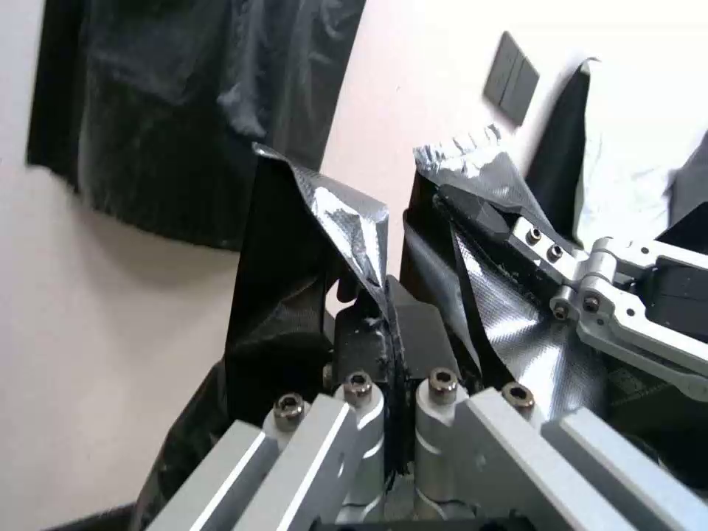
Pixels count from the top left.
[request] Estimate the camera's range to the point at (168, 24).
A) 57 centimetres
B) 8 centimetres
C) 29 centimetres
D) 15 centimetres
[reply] C
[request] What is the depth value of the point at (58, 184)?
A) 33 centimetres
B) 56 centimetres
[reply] A
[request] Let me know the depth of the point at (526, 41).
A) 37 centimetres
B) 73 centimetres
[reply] B
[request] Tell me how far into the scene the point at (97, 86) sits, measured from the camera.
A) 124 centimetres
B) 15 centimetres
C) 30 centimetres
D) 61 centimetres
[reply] C
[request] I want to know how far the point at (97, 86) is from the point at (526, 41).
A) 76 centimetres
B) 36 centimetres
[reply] A
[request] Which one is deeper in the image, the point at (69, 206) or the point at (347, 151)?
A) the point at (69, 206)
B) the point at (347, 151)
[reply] B
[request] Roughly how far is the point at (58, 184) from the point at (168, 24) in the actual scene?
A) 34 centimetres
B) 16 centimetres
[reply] B
